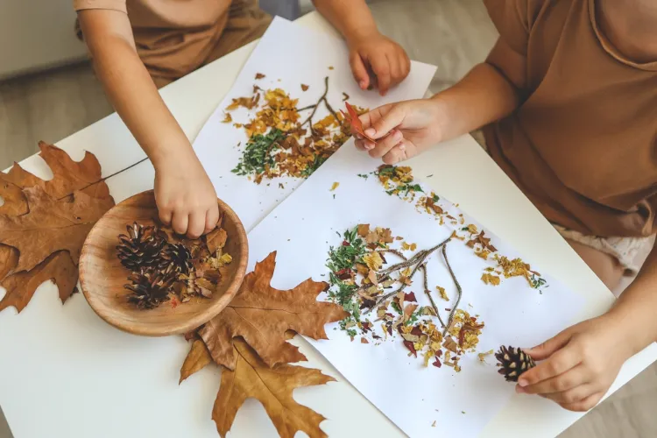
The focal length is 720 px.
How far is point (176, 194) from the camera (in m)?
0.748
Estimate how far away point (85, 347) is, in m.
0.725
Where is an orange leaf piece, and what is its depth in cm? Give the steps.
Location: (269, 318)
Opposite edges: (204, 339), (341, 306)
Apparent span = √((341 - 204)² + (339 - 306)²) = 141 px
True span ≈ 14.3 cm
Depth = focal length × true span / apparent span = 720 × 14.3 / 141 = 73.0 cm
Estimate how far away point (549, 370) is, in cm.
70.5
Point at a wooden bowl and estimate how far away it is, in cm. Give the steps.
Location: (115, 274)
Opposite edges: (80, 267), (241, 281)
Apparent span = √((241 - 80)² + (281 - 267)²) = 162 px
True span ≈ 16.0 cm
Depth = focal length × true span / apparent span = 720 × 16.0 / 162 = 71.1 cm
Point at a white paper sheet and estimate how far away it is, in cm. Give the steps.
Location: (286, 74)
Opposite edges: (211, 179), (346, 51)
Apparent span = √((346 - 211)² + (179 - 51)²) = 186 px
True span ≈ 22.6 cm
Depth = focal length × true span / apparent span = 720 × 22.6 / 186 = 87.5 cm
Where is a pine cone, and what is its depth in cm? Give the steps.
Location: (150, 286)
Opposite edges: (128, 299), (173, 274)
Apparent span = √((173 - 128)² + (299 - 274)²) = 51 px
True span ≈ 5.1 cm
Depth = focal length × true span / apparent span = 720 × 5.1 / 51 = 72.0 cm
